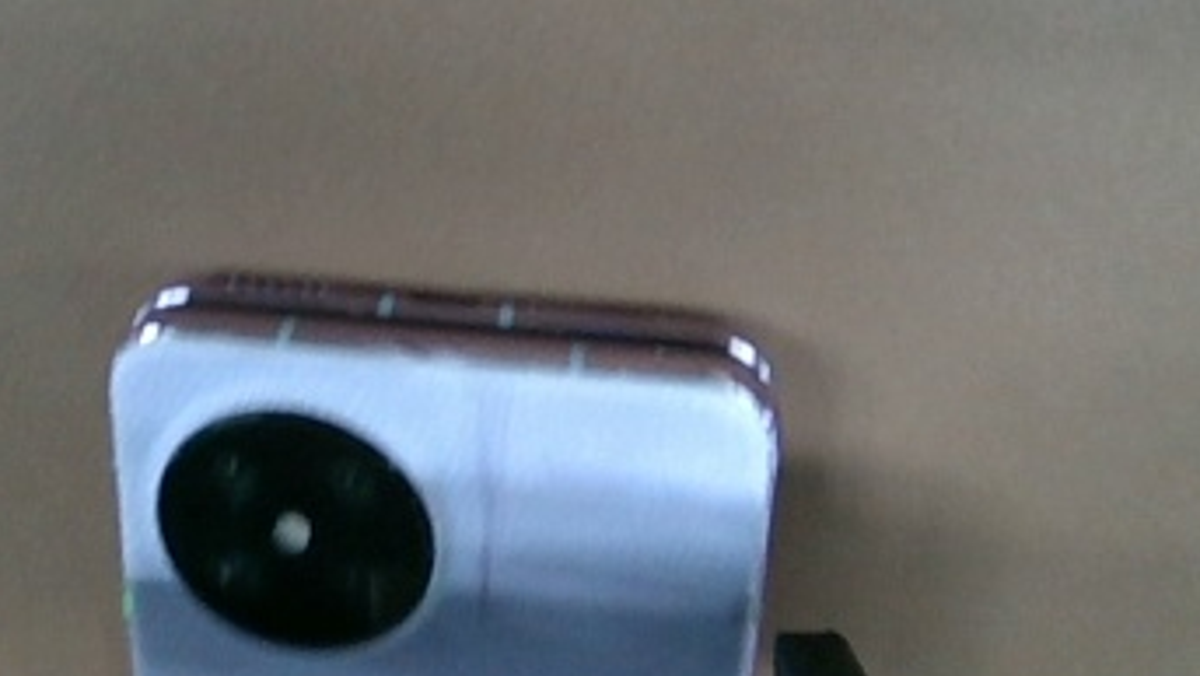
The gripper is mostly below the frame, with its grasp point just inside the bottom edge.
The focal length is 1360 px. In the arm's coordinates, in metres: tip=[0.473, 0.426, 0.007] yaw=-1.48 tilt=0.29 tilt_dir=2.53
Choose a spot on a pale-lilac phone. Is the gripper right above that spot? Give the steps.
Pale-lilac phone: at (449, 667)
Where the gripper would land: (377, 660)
Gap right in the picture: about 0.011 m
Gap up in the picture: about 0.008 m
Picture right, in the arm's axes = (cos(yaw), sin(yaw)) = (cos(-1.48), sin(-1.48)) = (0.091, -0.996)
Picture up, in the arm's axes = (-sin(yaw), cos(yaw)) = (0.996, 0.091)
Move = gap right * picture right + gap up * picture up = 0.011 * (0.091, -0.996) + 0.008 * (0.996, 0.091) = (0.009, -0.010) m
Goal = tip + move = (0.473, 0.426) + (0.009, -0.010) = (0.482, 0.416) m
Distance to move = sqrt(0.009^2 + (-0.010)^2) = 0.013 m
Lined up (within 0.02 m)? 0.013 < 0.02, so yes
